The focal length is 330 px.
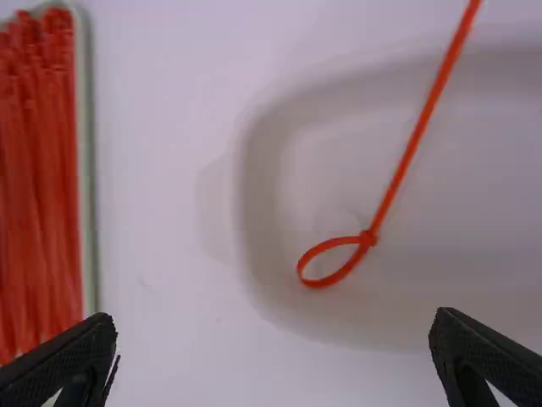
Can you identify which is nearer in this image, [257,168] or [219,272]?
[257,168]

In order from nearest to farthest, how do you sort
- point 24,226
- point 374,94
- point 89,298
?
point 374,94
point 89,298
point 24,226

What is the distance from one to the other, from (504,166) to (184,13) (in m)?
0.24

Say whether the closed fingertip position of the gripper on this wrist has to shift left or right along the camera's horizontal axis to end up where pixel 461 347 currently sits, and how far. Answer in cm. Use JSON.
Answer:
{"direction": "right", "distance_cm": 4.6}

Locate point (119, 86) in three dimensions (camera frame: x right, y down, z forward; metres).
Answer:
(-0.130, -0.103, 0.282)

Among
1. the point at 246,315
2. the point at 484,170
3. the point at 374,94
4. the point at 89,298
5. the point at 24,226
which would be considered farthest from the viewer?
the point at 24,226

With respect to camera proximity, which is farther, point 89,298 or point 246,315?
point 89,298

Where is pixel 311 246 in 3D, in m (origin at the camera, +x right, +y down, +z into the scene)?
(0.025, 0.025, 0.216)

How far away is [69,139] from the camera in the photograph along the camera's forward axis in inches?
11.45

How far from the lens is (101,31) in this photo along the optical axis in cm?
29.0

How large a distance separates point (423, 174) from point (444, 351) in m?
0.12

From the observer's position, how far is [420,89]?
0.622 ft

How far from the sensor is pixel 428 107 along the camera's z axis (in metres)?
0.19

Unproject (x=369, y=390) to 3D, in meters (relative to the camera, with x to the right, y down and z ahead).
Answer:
(0.060, 0.113, 0.204)

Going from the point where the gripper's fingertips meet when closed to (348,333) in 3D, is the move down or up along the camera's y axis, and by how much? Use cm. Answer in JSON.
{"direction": "down", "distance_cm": 4.5}

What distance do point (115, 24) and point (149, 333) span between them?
264mm

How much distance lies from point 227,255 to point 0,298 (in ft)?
0.86

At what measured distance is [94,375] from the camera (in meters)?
0.08

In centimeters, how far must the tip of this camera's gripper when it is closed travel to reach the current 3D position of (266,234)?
11.6

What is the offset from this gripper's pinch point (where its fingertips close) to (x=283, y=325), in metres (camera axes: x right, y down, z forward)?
(0.007, 0.045, 0.131)

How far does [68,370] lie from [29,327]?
31.8cm

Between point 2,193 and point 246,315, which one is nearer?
point 246,315

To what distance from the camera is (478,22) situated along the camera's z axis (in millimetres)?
180

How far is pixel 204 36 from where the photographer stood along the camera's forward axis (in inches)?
9.80

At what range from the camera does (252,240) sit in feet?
0.65

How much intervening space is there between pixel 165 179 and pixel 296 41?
14.1 cm

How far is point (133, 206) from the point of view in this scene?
0.28m
